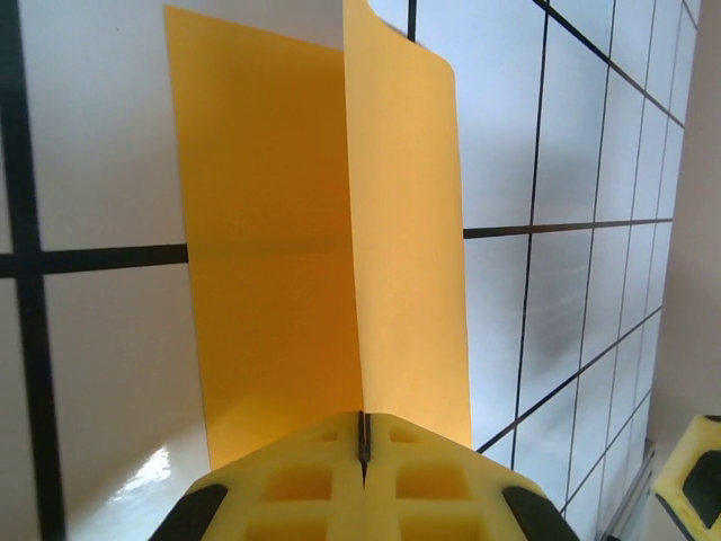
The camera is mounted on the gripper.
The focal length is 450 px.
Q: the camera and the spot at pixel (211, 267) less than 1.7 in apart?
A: no
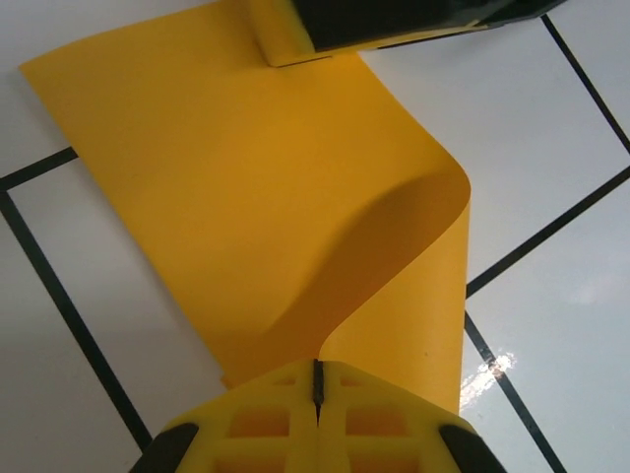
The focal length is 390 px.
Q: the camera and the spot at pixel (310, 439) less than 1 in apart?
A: no
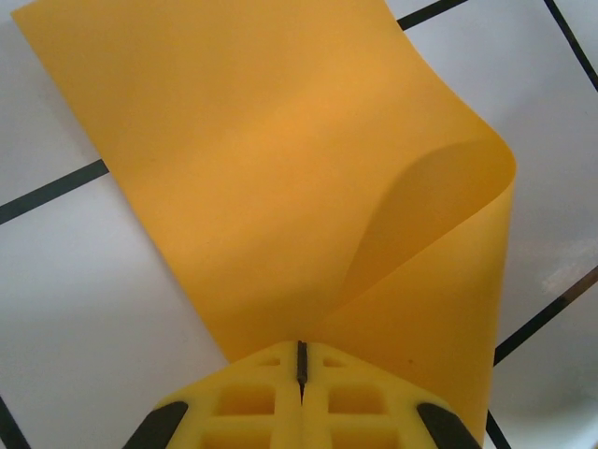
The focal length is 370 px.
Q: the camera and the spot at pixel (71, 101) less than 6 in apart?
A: yes
